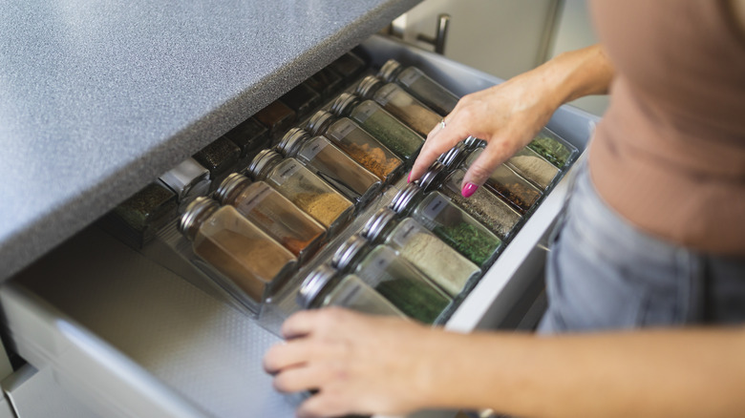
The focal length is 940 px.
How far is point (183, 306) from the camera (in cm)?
73.6
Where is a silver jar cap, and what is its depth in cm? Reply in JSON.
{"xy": [314, 284], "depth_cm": 71.3}
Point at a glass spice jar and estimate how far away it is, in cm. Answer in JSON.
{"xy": [392, 279], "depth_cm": 73.1}
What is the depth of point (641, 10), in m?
0.53
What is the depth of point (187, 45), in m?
0.78
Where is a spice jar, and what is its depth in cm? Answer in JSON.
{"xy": [237, 250], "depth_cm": 73.1}
